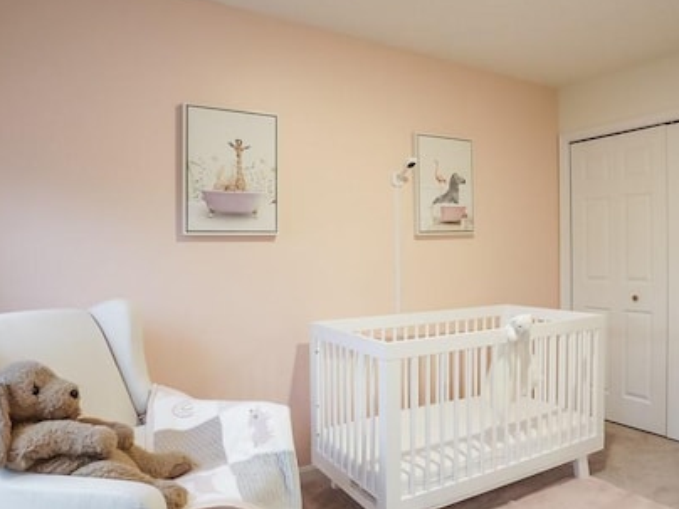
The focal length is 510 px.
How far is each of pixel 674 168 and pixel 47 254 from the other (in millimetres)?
3187

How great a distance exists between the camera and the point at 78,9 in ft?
7.21

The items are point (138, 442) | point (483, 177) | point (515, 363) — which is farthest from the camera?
point (483, 177)

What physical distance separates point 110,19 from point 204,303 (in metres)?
1.24

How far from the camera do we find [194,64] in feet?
7.82

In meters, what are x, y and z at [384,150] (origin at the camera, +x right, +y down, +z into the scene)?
(0.26, -0.58, 2.81)

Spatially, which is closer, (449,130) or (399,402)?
(399,402)

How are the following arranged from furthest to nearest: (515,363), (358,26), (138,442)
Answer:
1. (358,26)
2. (515,363)
3. (138,442)

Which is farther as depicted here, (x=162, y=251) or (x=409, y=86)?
(x=409, y=86)

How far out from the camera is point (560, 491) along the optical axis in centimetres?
224

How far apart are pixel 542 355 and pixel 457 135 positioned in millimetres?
1450

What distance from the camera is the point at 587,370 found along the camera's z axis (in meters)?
2.36

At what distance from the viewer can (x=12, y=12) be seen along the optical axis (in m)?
2.11

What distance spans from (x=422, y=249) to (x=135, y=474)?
1923 mm

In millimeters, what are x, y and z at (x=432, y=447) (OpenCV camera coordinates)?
(384, 782, 2019)

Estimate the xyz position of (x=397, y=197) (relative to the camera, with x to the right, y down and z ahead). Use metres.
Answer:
(0.34, -0.32, 2.82)

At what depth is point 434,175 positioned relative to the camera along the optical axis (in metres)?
2.95

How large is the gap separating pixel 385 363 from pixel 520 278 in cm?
180

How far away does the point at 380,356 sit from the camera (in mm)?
1865

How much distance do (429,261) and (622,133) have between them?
1523mm

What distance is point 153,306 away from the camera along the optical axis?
7.59ft

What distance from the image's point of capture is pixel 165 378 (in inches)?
91.9

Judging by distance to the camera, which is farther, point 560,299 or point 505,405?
point 560,299
